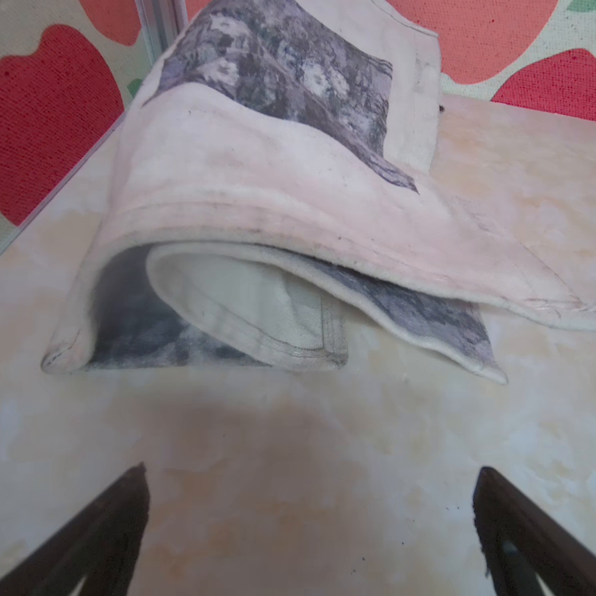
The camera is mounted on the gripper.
Seen from the gripper's frame, the fingertips reach the cloth at pixel <281, 209> by moving one centimetre left, six centimetres up and five centimetres forward.
